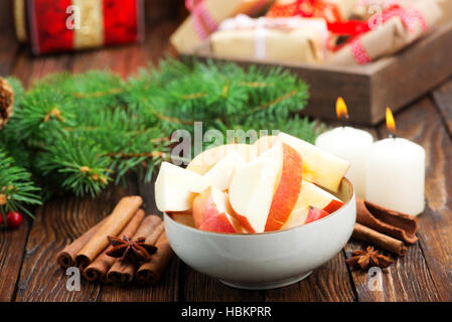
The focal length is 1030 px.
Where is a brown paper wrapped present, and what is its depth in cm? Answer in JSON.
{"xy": [272, 39], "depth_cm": 103.9}
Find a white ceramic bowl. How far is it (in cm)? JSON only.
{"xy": [265, 248], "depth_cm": 63.2}
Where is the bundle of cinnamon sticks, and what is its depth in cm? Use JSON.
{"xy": [121, 228], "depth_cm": 75.3}
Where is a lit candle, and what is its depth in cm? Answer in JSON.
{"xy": [397, 173], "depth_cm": 75.5}
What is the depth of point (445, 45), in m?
1.055
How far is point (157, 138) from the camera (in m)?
0.870
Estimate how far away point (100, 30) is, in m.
1.299
